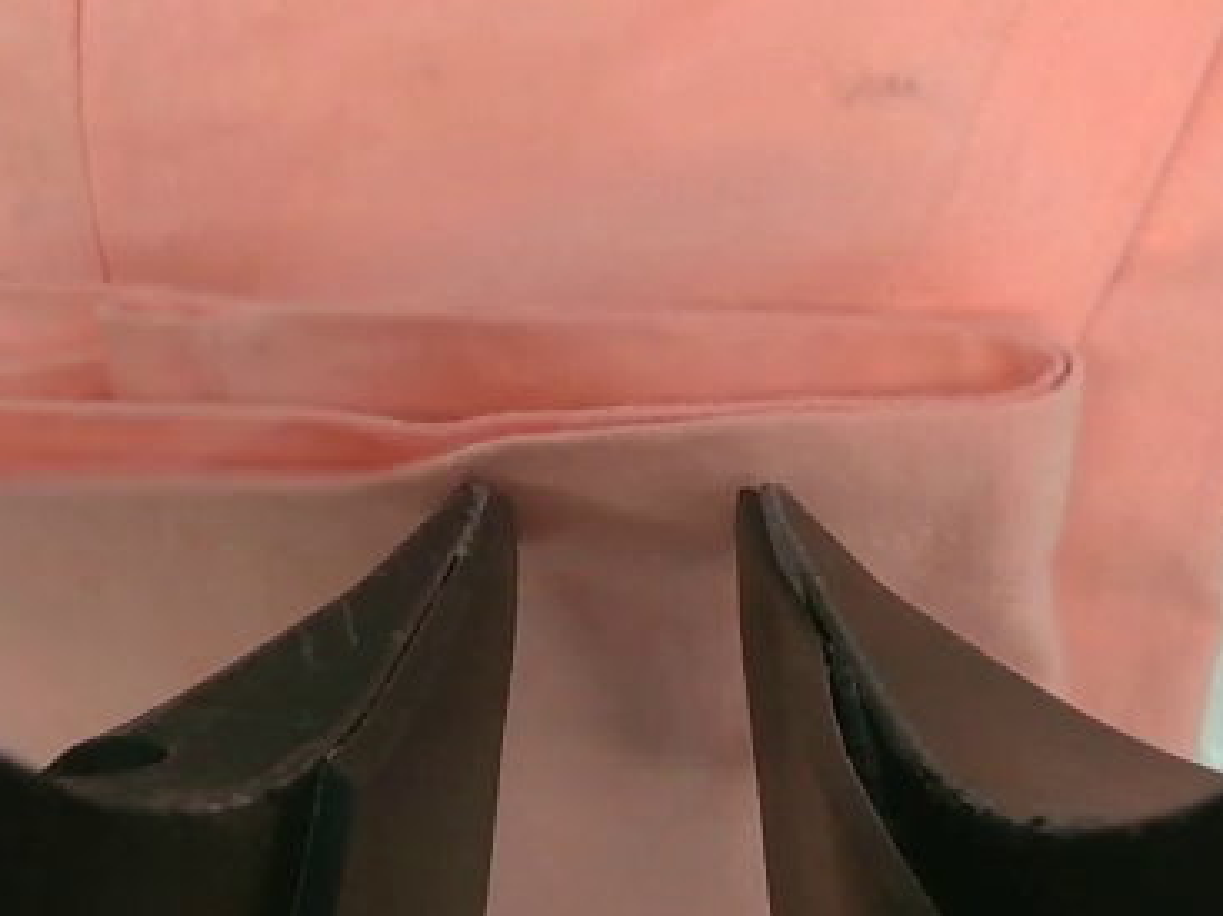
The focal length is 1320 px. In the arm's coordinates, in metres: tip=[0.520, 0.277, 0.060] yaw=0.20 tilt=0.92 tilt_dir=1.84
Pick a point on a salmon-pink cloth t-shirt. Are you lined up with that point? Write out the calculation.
Salmon-pink cloth t-shirt: pixel (308, 34)
Going straight down, the gripper lands at: (632, 504)
Gap right in the picture: about -0.044 m
Gap up in the picture: about 0.063 m
Picture right, in the arm's axes = (cos(yaw), sin(yaw)) = (cos(0.20), sin(0.20)) = (0.980, 0.199)
Picture up, in the arm's axes = (-sin(yaw), cos(yaw)) = (-0.199, 0.980)
Move = gap right * picture right + gap up * picture up = -0.044 * (0.980, 0.199) + 0.063 * (-0.199, 0.980) = (-0.056, 0.053) m
Target = tip + move = (0.520, 0.277) + (-0.056, 0.053) = (0.464, 0.330) m
Distance to move = sqrt((-0.056)^2 + 0.053^2) = 0.077 m
Lined up (within 0.02 m)? 0.077 >= 0.02, so no
